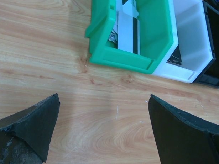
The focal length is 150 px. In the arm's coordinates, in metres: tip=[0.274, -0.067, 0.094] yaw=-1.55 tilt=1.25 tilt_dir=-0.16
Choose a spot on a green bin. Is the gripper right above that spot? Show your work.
Green bin: pixel (122, 60)
Going straight down, the gripper lands at: (74, 107)
Offset right in the image ~ 0.058 m
Offset up in the image ~ 0.072 m
Image right, in the arm's axes = (cos(yaw), sin(yaw)) = (cos(-1.55), sin(-1.55)) = (0.021, -1.000)
Image up, in the arm's axes = (-sin(yaw), cos(yaw)) = (1.000, 0.021)
Move = offset right * image right + offset up * image up = 0.058 * (0.021, -1.000) + 0.072 * (1.000, 0.021) = (0.073, -0.056) m
Goal = tip + move = (0.274, -0.067) + (0.073, -0.056) = (0.347, -0.123) m
Distance to move = sqrt(0.073**2 + (-0.056)**2) = 0.092 m
Lined up (within 0.02 m)? 0.092 >= 0.02, so no
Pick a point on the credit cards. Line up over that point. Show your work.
Credit cards: pixel (126, 29)
Going straight down, the gripper lands at: (74, 107)
Offset right in the image ~ 0.078 m
Offset up in the image ~ 0.146 m
Image right, in the arm's axes = (cos(yaw), sin(yaw)) = (cos(-1.55), sin(-1.55)) = (0.021, -1.000)
Image up, in the arm's axes = (-sin(yaw), cos(yaw)) = (1.000, 0.021)
Move = offset right * image right + offset up * image up = 0.078 * (0.021, -1.000) + 0.146 * (1.000, 0.021) = (0.148, -0.075) m
Goal = tip + move = (0.274, -0.067) + (0.148, -0.075) = (0.422, -0.142) m
Distance to move = sqrt(0.148**2 + (-0.075)**2) = 0.166 m
Lined up before the move (within 0.02 m)? 0.166 >= 0.02, so no
